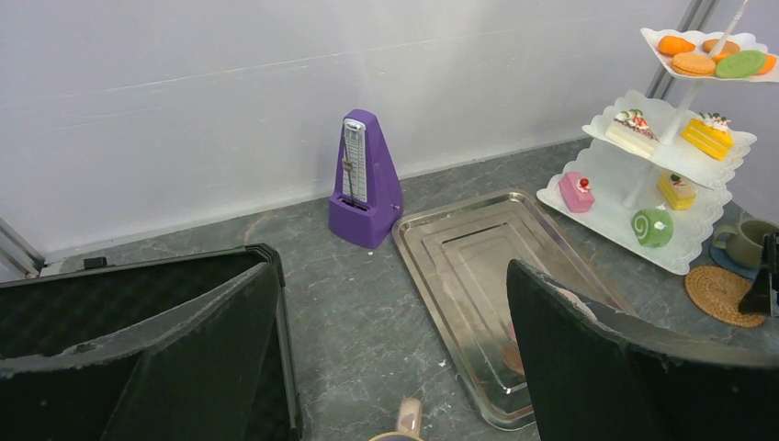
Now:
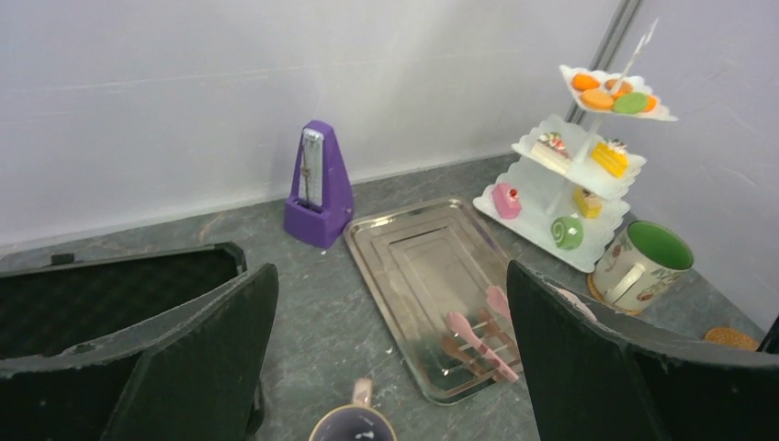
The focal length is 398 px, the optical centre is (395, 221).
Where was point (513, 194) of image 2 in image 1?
[583, 184]
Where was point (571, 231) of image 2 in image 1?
[658, 225]
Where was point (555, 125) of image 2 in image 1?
[634, 102]
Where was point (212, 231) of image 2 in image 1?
[257, 231]
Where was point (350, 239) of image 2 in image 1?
[399, 238]
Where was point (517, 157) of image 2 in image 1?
[587, 143]
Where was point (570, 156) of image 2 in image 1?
[656, 137]
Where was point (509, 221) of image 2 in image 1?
[580, 216]
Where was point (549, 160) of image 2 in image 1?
[629, 142]
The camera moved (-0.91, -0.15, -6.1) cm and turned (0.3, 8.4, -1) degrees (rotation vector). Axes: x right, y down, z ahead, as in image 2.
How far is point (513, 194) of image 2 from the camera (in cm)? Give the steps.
Match in image 1: (583, 184)
Lens distortion: small
Corrected for the turn = (583, 184) rotated by (-0.3, -8.4, 1) degrees = (516, 191)
Parallax in x = 516 - 513 = 3 px, too small to triangulate
Depth by eye ~ 76.0 cm
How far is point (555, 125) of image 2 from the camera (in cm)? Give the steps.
Match in image 1: (634, 102)
Lens distortion: small
Corrected for the turn = (634, 102) rotated by (-0.3, -8.4, 1) degrees = (562, 116)
Parallax in y = 116 - 125 = -9 px, too small to triangulate
Depth by eye ~ 74.0 cm
